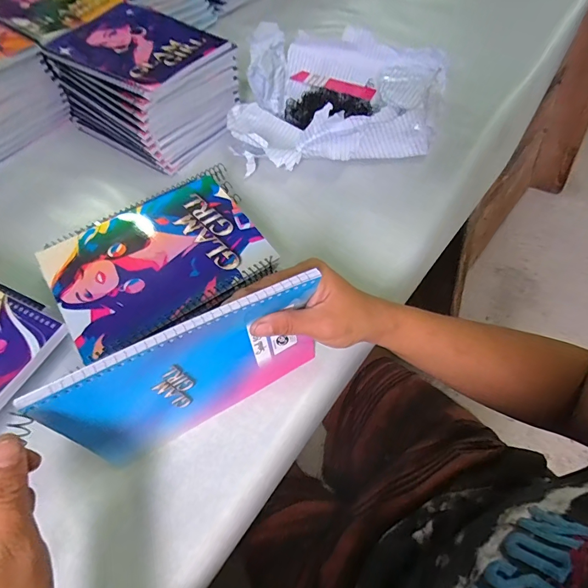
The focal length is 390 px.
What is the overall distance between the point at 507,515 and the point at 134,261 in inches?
14.82

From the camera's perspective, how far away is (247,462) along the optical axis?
0.337 m

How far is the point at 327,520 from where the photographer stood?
0.462 metres

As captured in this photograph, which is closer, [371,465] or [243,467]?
[243,467]

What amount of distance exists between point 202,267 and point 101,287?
9.6 centimetres

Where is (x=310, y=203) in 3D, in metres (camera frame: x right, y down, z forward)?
(0.021, -0.117, 0.504)

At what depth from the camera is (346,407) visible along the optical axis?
1.766ft

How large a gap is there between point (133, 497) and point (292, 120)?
0.514 m

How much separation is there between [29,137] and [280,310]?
0.515m

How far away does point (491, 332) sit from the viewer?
0.341m

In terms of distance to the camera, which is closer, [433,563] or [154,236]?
[433,563]

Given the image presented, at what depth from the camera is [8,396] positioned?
1.029 feet

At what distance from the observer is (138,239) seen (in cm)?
40.0

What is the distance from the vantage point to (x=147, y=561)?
0.988ft

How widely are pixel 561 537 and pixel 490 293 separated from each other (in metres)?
1.230

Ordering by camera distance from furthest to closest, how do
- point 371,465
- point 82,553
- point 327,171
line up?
point 327,171 → point 371,465 → point 82,553

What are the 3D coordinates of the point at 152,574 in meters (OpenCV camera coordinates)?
(-0.107, 0.213, 0.298)

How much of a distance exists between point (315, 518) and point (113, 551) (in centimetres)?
23.7

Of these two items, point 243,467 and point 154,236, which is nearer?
point 243,467

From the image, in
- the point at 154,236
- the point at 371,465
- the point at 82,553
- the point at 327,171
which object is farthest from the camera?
the point at 327,171

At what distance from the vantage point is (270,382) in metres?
0.374

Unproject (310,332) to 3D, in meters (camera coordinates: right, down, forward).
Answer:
(0.013, 0.029, 0.296)

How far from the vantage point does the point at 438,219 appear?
0.554m
